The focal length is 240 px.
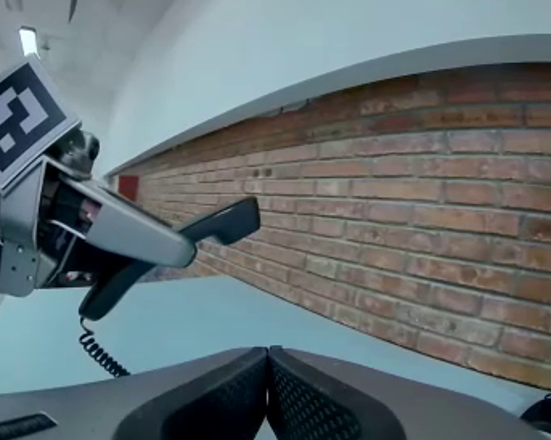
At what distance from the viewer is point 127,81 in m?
2.940

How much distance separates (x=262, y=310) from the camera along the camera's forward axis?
70.4 cm

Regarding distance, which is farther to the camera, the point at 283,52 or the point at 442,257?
the point at 283,52

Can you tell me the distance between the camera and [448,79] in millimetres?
473

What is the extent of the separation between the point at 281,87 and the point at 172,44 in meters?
1.559

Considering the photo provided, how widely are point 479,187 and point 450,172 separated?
72mm

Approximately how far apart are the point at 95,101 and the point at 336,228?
4906 millimetres

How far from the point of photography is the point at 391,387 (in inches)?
2.72

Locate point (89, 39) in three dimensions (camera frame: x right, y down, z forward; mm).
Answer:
(-2494, -2445, 2323)

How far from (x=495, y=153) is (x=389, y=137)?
0.259 metres

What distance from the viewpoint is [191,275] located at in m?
1.291

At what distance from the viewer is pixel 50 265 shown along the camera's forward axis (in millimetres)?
136

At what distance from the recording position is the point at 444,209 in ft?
1.594

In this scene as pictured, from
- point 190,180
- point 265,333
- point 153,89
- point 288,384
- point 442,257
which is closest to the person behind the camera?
point 288,384

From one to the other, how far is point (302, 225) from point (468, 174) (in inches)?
18.97

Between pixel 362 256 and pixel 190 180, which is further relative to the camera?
pixel 190 180

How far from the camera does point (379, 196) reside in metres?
0.600

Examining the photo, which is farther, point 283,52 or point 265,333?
point 283,52

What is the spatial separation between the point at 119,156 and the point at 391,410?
3158 millimetres

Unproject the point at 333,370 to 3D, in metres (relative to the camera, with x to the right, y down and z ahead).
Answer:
(0.023, 0.059, 0.084)

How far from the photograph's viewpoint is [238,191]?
1033 millimetres

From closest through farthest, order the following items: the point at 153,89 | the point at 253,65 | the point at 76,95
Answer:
the point at 253,65
the point at 153,89
the point at 76,95

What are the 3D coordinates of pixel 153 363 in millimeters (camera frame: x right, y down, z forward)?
(-229, 270, 387)
